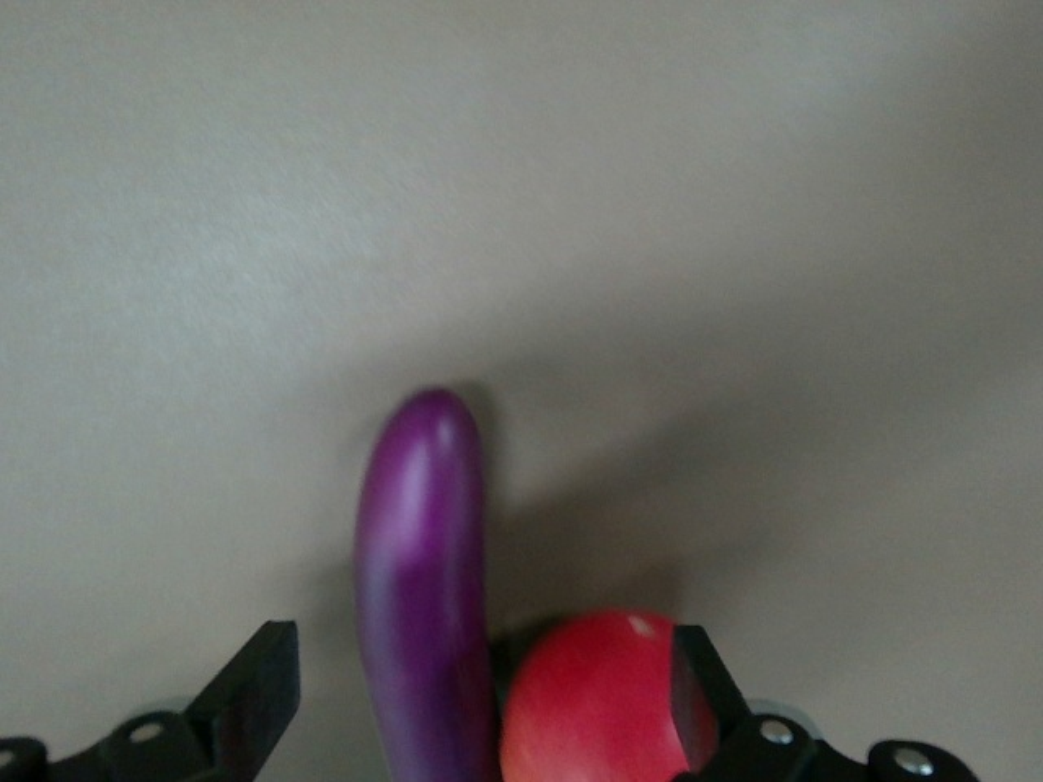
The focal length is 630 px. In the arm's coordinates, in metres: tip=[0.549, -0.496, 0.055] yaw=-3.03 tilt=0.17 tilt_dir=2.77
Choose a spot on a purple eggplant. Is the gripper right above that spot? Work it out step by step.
Purple eggplant: pixel (418, 533)
Spot straight below the gripper: (477, 583)
Offset right in the picture ≈ -0.017 m
Offset up in the picture ≈ 0.020 m
Picture right, in the arm's axes = (cos(yaw), sin(yaw)) = (cos(-3.03), sin(-3.03)) = (-0.994, -0.111)
Picture up, in the arm's axes = (-sin(yaw), cos(yaw)) = (0.111, -0.994)
Move = offset right × picture right + offset up × picture up = -0.017 × (-0.994, -0.111) + 0.020 × (0.111, -0.994) = (0.019, -0.018) m
Goal = tip + move = (0.549, -0.496) + (0.019, -0.018) = (0.568, -0.514) m
Distance to move = √(0.019² + (-0.018)²) = 0.026 m
Lined up (within 0.02 m)? 0.026 ≥ 0.02, so no
